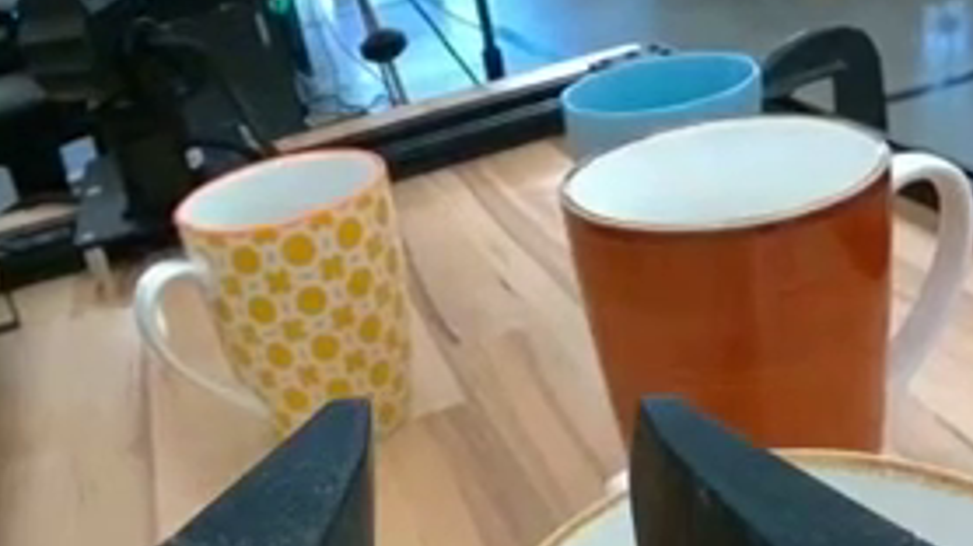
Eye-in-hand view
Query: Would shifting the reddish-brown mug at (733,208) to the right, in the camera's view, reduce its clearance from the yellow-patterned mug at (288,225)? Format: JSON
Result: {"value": "no"}
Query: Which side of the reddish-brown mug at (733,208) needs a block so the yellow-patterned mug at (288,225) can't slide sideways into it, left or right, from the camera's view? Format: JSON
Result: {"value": "left"}
